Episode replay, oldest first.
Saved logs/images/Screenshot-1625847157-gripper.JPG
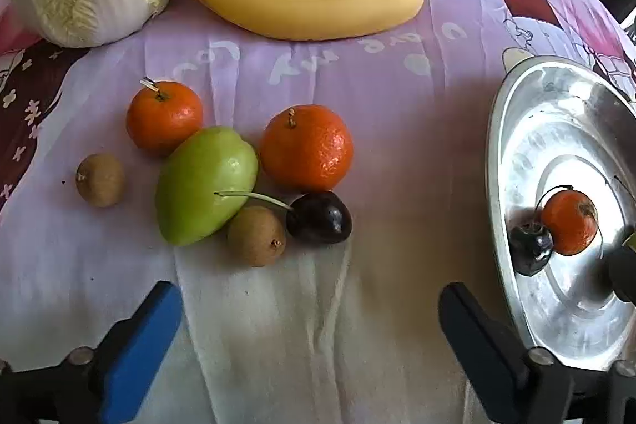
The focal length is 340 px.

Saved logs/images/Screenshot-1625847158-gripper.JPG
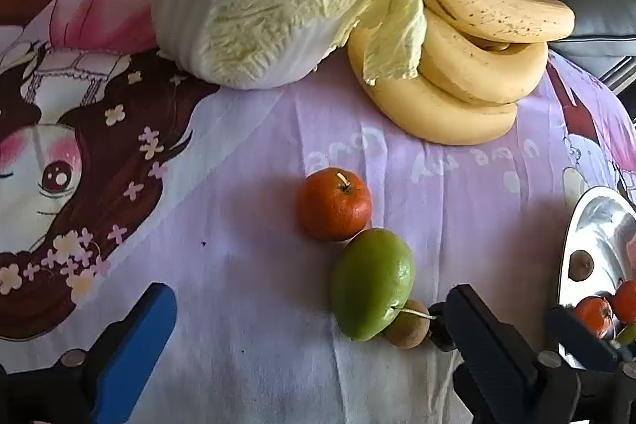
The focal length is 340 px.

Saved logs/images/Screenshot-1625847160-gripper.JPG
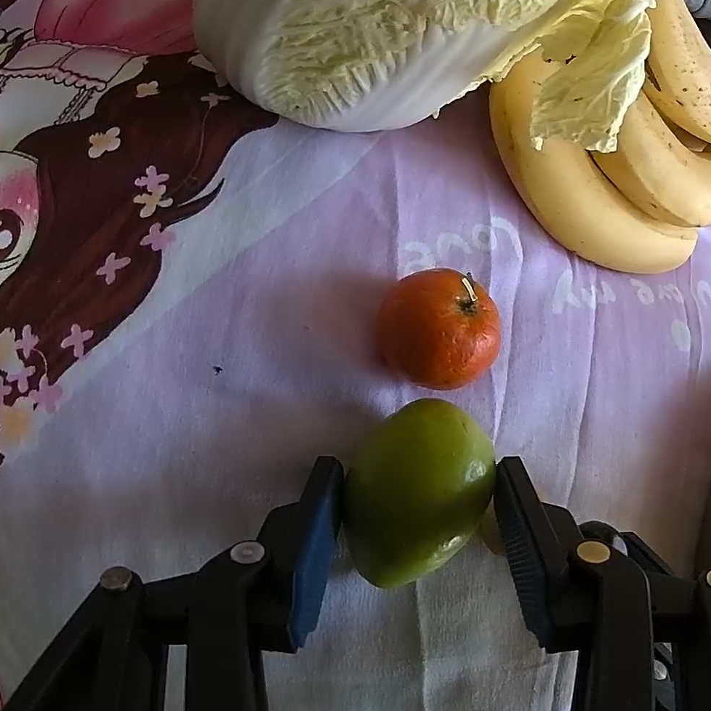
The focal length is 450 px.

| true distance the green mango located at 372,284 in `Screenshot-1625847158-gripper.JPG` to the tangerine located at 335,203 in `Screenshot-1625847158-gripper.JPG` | 41 millimetres |
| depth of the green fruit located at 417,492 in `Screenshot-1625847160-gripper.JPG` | 105 millimetres |
